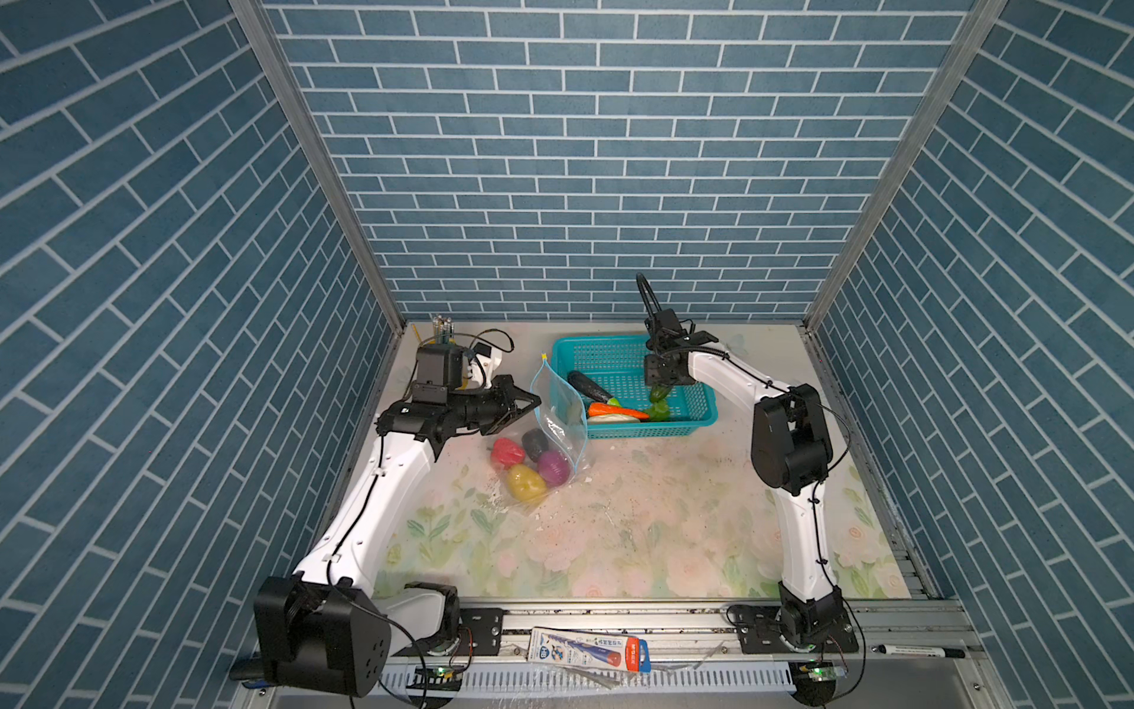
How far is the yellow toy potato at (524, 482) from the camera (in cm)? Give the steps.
Edge pixels: (509, 467), (540, 497)
Real size ≈ 8.7 cm
Size in the image = √((540 - 509)² + (497 - 467)²) = 43 px
Focal length ≈ 430 px
Depth = focal length · real size / size in the image = 430 · 8.7 / 43 = 87.0 cm
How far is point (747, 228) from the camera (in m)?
1.04
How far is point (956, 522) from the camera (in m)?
0.80
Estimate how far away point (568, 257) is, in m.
1.10
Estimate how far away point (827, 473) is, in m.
0.61
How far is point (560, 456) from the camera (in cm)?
83.8
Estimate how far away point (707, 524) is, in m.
0.88
